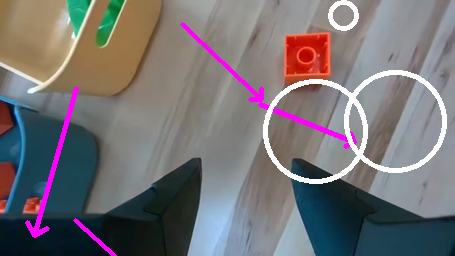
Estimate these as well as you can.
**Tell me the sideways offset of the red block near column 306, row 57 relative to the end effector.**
0.048 metres to the right, more or less.

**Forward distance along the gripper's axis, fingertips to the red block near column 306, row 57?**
It's 0.086 metres.

